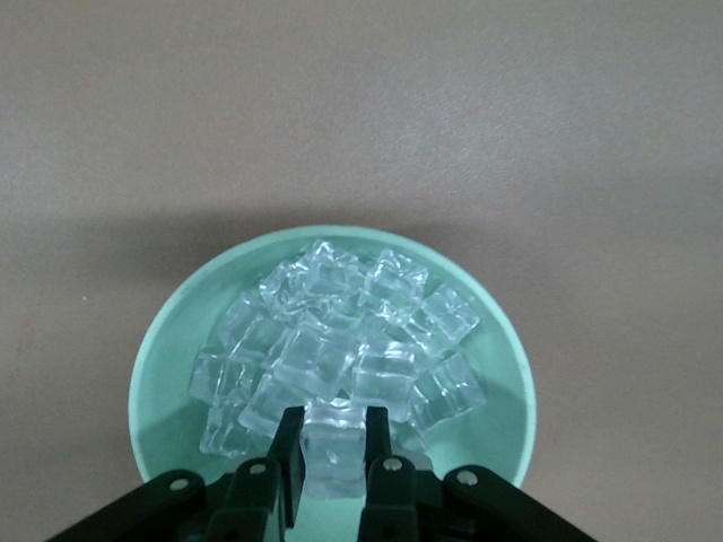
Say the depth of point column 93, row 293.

7.6 inches

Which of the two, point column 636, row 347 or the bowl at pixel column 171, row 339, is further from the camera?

Point column 636, row 347

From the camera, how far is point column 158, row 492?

4.1 inches

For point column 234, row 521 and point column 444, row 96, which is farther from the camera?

Point column 444, row 96

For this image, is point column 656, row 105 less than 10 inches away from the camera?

Yes

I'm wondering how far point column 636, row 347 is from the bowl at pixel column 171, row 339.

7.7 inches

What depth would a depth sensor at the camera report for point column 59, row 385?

7.9 inches

